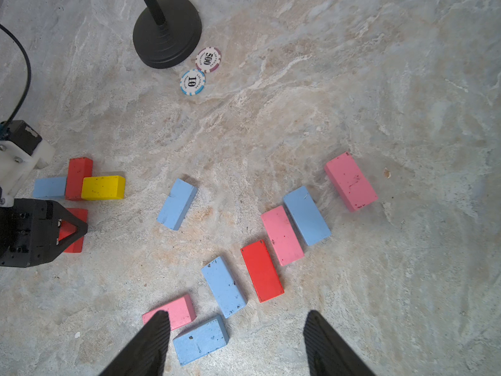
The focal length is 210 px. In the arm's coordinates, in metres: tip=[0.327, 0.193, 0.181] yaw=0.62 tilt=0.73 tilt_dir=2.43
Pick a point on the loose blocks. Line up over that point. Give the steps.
Loose blocks: at (262, 270)
Spot straight below the gripper: (264, 279)
Error right in the image ≈ -0.002 m
Error up in the image ≈ 0.010 m
Image right, in the arm's axes = (cos(yaw), sin(yaw)) = (cos(0.62), sin(0.62)) = (0.814, 0.581)
Image up, in the arm's axes = (-sin(yaw), cos(yaw)) = (-0.581, 0.814)
Move = error right · image right + error up · image up = -0.002 · (0.814, 0.581) + 0.010 · (-0.581, 0.814) = (-0.007, 0.007) m
Goal = tip + move = (0.327, 0.193) + (-0.007, 0.007) = (0.320, 0.200) m
Distance to move = √((-0.007)² + 0.007²) = 0.010 m
Already lined up (within 0.02 m)? 0.010 < 0.02, so yes
